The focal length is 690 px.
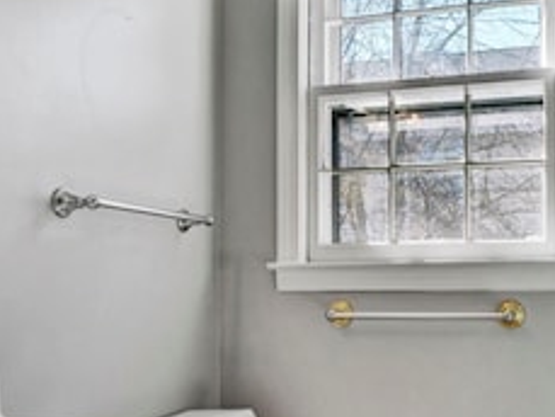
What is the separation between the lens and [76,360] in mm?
1626

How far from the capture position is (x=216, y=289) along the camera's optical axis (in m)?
2.21

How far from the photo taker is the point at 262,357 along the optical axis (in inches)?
83.4

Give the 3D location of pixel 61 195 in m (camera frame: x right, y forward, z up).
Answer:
(-0.45, 1.59, 0.02)

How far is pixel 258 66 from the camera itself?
226 centimetres

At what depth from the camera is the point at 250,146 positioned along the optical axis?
7.35 feet

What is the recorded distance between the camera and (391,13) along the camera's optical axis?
7.08ft

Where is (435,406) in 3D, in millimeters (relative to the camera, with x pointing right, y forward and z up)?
(455, 1894, -568)

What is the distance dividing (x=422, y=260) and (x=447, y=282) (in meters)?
0.09

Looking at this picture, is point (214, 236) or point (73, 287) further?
point (214, 236)

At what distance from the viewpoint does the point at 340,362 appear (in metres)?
2.02

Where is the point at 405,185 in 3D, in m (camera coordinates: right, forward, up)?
(0.39, 2.07, 0.06)

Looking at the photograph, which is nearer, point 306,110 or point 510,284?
point 510,284

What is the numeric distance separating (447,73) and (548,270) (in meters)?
0.66

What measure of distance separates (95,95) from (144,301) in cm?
52

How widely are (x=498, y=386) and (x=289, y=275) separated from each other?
2.27ft

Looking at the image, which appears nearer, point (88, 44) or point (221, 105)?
point (88, 44)

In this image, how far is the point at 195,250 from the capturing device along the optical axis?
2.12 metres

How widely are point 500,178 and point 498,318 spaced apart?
415 millimetres

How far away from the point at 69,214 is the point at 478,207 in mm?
1087

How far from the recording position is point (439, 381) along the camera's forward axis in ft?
6.23
